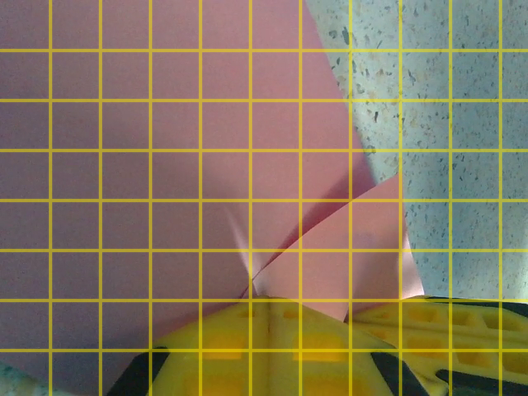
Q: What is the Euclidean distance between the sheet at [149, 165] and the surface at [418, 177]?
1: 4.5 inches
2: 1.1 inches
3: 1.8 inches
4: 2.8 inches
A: 1: 4.5 inches
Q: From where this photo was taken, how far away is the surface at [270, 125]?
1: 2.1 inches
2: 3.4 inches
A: 2: 3.4 inches
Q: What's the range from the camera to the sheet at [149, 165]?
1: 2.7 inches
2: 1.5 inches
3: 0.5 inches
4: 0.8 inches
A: 1: 2.7 inches
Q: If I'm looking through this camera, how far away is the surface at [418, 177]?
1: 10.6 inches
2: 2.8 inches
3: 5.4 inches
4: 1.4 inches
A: 3: 5.4 inches
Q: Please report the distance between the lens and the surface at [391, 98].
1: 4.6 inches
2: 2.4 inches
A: 1: 4.6 inches
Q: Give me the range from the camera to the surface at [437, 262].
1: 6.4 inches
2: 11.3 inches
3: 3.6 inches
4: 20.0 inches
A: 1: 6.4 inches
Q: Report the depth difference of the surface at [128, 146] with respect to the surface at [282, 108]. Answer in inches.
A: -0.9 inches.
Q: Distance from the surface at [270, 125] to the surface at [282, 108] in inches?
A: 0.2 inches.
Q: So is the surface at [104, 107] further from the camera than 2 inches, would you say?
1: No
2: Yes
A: 2: Yes
